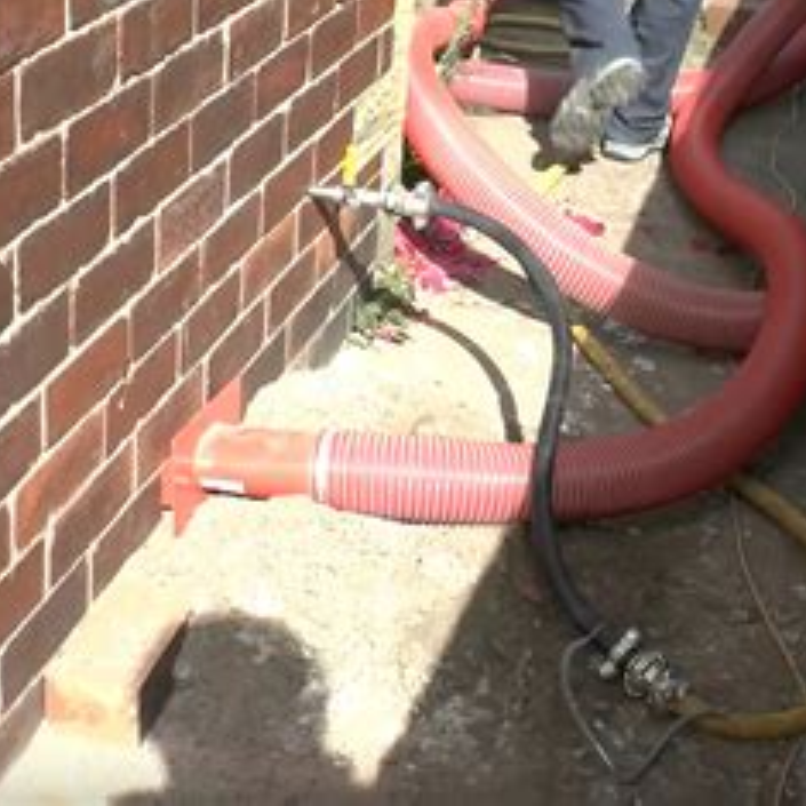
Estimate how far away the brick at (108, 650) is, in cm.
272.5
